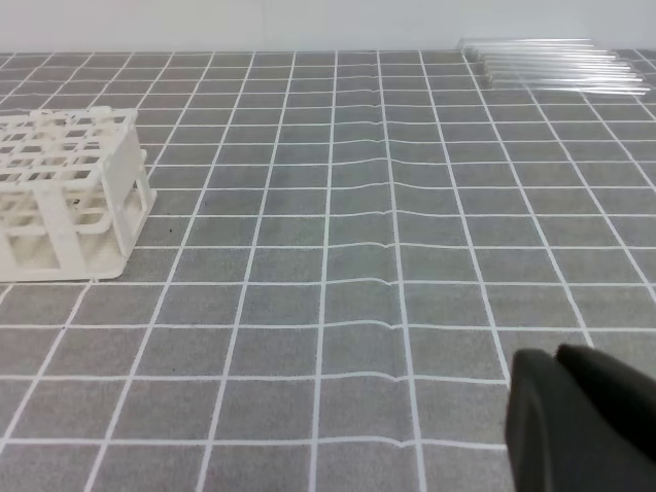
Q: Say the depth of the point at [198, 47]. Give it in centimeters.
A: Around 74 centimeters.
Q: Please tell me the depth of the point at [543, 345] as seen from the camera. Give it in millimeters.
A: It's about 328 millimeters away.
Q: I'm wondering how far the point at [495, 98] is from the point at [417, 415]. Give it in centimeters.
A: roughly 40 centimeters
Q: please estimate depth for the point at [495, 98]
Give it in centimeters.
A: I'd say 60 centimeters.
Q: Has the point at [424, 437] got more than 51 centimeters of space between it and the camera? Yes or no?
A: No
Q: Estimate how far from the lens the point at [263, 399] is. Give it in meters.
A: 0.30 meters or so.
